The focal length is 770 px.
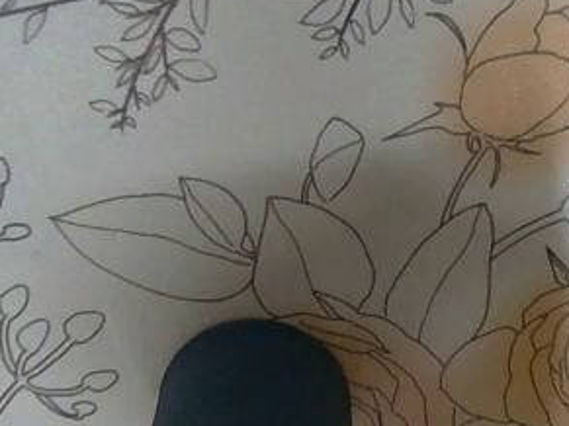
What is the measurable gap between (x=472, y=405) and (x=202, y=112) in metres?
0.052

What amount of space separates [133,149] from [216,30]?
1.7 cm

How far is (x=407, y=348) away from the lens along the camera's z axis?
0.098 m

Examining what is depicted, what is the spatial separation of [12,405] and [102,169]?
3.8 centimetres

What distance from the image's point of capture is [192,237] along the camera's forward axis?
0.312 feet

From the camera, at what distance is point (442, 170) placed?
9.0 centimetres

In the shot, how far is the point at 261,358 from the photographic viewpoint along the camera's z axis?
9.2 centimetres

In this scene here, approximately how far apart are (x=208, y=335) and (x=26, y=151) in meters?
0.032

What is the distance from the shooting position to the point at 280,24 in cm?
8.5

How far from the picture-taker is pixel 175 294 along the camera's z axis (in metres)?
0.098

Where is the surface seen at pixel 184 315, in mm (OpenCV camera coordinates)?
(-13, 13, 99)

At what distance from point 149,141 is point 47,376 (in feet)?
0.122

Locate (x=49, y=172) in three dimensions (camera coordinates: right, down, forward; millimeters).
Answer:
(-29, -5, 94)

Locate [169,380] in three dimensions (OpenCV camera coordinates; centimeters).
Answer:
(-1.5, 2.1, 9.7)

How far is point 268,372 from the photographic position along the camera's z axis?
0.090 metres

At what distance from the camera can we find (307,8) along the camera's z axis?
0.277 feet

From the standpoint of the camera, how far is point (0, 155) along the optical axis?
0.093 metres
